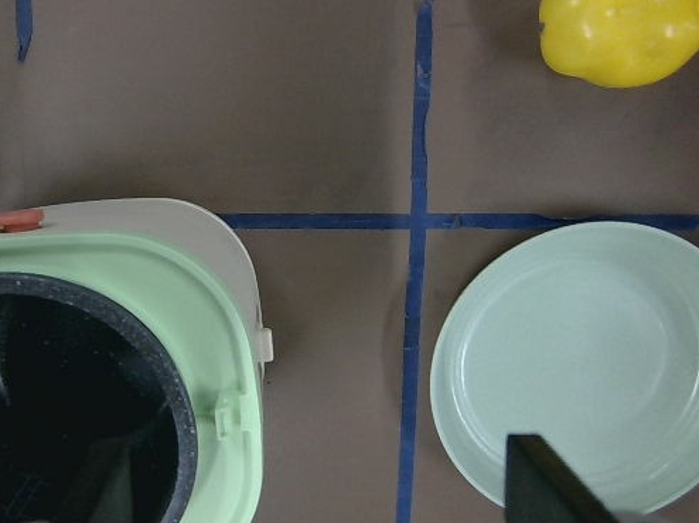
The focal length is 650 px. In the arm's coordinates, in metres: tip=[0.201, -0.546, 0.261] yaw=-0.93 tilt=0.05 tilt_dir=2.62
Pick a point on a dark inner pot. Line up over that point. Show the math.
Dark inner pot: pixel (21, 416)
Spot straight below the gripper: (302, 261)
Gap right in the picture ≈ -0.160 m
Gap up in the picture ≈ -0.074 m
Picture right, in the arm's axes = (cos(yaw), sin(yaw)) = (cos(-0.93), sin(-0.93)) = (0.598, -0.802)
Picture up, in the arm's axes = (-sin(yaw), cos(yaw)) = (0.802, 0.598)
Move = gap right · picture right + gap up · picture up = -0.160 · (0.598, -0.802) + (-0.074) · (0.802, 0.598) = (-0.155, 0.084) m
Goal = tip + move = (0.201, -0.546) + (-0.155, 0.084) = (0.046, -0.462) m
Length of the move = √((-0.155)² + 0.084²) = 0.176 m
Lined up before the move (within 0.02 m)? 0.176 ≥ 0.02, so no
